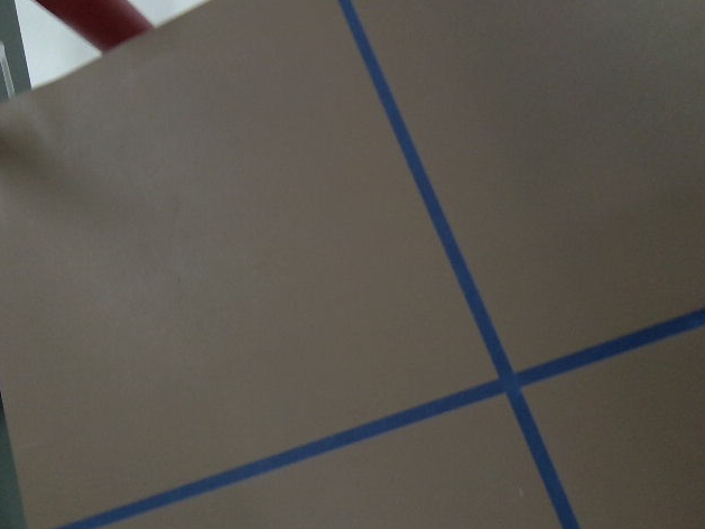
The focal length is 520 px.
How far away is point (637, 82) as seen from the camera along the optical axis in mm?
363

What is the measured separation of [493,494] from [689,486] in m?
0.12

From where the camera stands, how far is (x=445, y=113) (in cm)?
39.5

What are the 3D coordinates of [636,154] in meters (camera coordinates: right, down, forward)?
(0.193, -0.075, 0.355)

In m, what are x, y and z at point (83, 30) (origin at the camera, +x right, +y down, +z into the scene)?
(-0.264, -0.230, 0.509)

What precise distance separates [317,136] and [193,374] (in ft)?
0.70

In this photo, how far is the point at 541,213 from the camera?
1.195 ft

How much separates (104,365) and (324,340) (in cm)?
19.2

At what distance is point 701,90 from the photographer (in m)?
0.35

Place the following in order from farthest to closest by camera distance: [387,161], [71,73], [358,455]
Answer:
1. [71,73]
2. [387,161]
3. [358,455]

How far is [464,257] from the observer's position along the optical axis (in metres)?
0.37

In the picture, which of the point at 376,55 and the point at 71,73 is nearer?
the point at 376,55

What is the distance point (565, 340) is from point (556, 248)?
63 mm

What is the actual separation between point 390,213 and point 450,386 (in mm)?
133

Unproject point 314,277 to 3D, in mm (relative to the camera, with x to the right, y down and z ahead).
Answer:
(-29, 10, 399)

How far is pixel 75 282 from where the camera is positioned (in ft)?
1.49

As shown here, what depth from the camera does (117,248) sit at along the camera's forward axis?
44.8 centimetres

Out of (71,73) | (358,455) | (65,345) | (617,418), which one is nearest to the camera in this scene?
(617,418)

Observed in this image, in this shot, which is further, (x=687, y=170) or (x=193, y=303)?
(x=193, y=303)

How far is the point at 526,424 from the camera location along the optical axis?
1.129 feet

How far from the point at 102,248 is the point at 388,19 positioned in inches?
12.15

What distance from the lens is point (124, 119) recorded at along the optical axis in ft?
1.54
